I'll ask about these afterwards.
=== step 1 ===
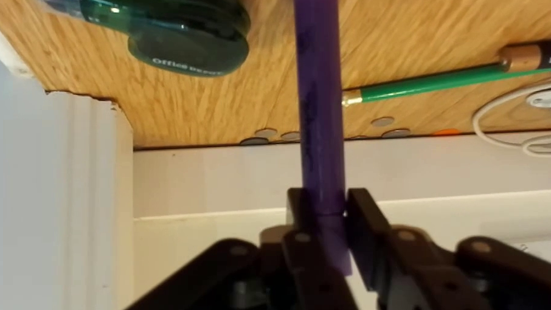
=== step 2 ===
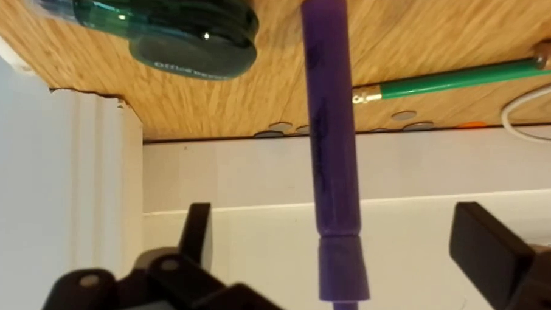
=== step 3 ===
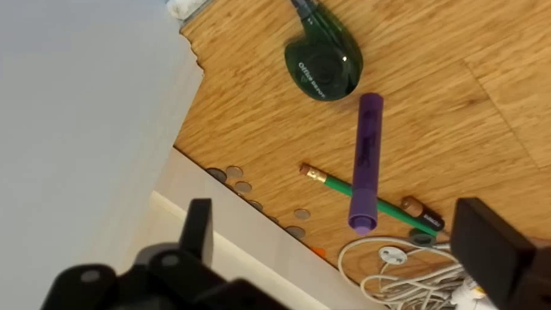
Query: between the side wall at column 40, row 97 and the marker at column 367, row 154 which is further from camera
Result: the marker
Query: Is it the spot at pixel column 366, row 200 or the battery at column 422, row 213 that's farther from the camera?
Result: the battery at column 422, row 213
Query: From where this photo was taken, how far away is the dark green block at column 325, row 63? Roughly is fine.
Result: around 31 cm
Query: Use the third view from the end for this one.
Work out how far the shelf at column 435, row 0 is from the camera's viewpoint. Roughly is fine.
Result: around 21 cm
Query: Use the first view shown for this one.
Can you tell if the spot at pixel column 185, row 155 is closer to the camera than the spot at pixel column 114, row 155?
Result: no
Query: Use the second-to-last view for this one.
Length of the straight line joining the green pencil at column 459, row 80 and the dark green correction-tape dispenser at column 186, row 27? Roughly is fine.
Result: around 17 cm
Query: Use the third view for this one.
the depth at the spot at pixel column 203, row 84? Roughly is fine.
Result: around 37 cm
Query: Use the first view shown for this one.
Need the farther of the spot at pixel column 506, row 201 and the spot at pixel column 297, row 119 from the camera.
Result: the spot at pixel column 506, row 201
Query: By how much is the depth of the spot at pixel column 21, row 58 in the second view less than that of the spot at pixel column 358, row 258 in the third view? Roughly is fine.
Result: 29 cm
